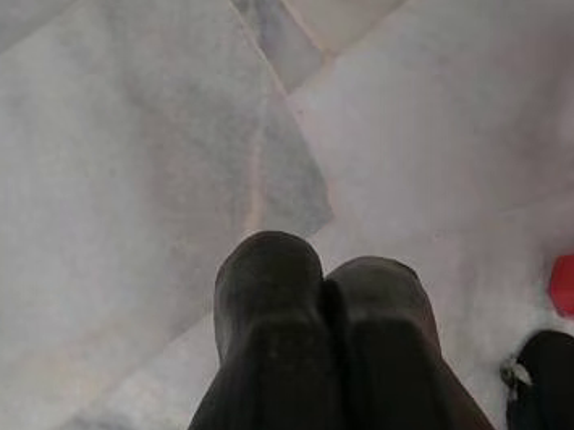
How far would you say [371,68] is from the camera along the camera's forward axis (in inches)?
26.29

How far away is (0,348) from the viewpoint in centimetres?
61.5

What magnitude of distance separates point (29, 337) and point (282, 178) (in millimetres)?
293

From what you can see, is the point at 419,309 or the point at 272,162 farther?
the point at 272,162

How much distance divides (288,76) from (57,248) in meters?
0.29

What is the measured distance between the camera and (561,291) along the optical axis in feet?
2.10

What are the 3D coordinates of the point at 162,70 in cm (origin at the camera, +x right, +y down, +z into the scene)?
(-12.6, -14.5, 65.7)

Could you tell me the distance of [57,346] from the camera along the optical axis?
0.62 metres

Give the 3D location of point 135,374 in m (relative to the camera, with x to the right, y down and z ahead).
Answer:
(-0.149, 0.157, 0.623)

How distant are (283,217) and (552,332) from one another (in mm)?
294

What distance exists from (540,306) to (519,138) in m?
0.17

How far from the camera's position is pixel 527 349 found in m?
0.65

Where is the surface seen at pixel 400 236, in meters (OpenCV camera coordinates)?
(0.113, 0.023, 0.652)

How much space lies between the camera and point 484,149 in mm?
666

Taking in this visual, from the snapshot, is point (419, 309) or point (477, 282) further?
point (477, 282)

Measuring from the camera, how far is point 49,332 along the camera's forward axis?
62.0 centimetres

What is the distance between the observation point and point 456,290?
649 mm

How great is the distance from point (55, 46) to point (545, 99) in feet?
1.64

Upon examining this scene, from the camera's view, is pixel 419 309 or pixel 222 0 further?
pixel 222 0

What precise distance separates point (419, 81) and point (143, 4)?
0.953 ft

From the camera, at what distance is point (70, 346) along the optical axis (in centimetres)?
62.0
